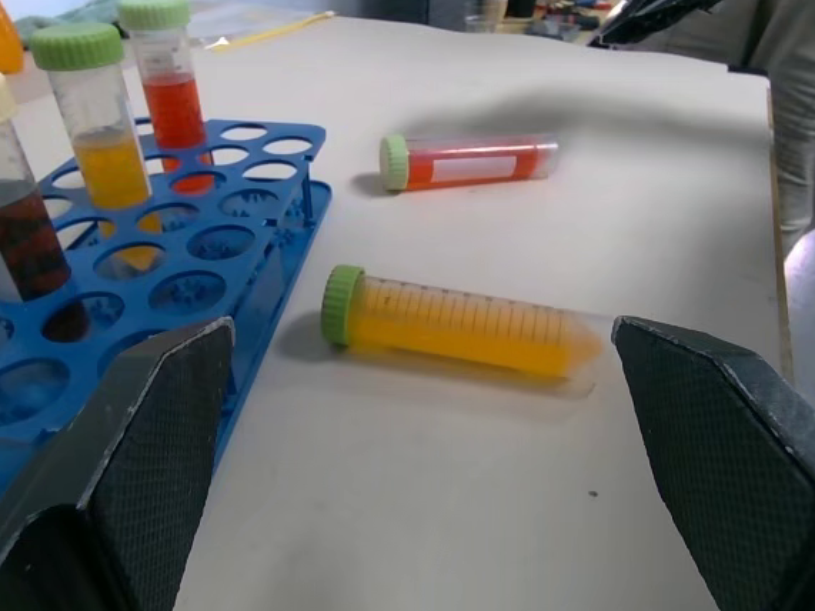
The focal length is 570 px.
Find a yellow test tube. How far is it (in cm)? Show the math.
Position in the image: (537, 341)
Opposite edges: (322, 300), (597, 355)
Apparent size = sqrt((597 - 322)**2 + (355 - 300)**2) = 280 px
True size ~ 11.1 cm
Depth = focal length * true size / apparent size = 570 * 11.1 / 280 = 22.6 cm
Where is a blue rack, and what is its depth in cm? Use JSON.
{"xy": [2, 386], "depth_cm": 18.9}
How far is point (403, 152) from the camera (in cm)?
35.1
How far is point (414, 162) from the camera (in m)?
0.352
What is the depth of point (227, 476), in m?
0.199
